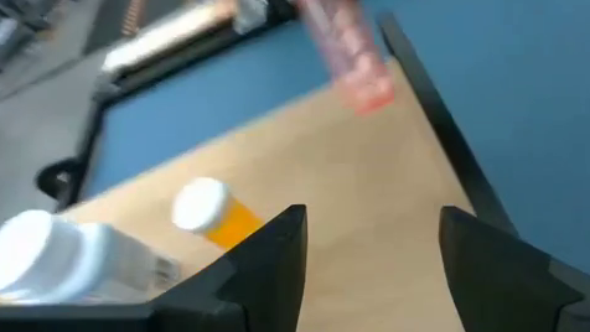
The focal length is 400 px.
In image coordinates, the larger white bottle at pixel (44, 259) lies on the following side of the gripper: left.
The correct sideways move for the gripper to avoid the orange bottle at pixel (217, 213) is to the right.
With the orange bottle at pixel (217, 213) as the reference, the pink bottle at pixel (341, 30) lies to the right in the picture.
